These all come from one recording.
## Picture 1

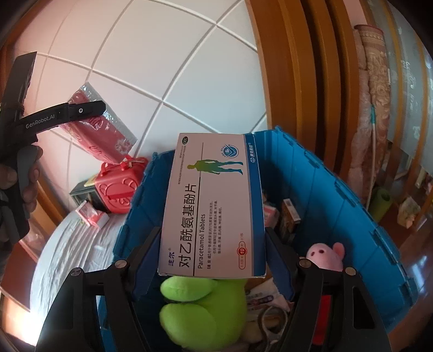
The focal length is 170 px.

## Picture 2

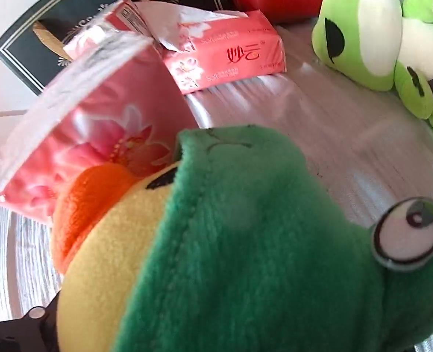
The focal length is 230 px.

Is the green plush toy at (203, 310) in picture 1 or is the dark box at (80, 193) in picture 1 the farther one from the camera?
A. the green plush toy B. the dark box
B
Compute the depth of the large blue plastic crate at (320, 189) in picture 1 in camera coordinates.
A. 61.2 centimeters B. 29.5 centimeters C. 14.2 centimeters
B
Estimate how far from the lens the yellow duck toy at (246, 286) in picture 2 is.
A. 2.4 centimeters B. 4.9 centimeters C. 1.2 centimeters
B
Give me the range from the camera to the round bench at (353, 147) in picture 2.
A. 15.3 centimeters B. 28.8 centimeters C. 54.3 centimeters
A
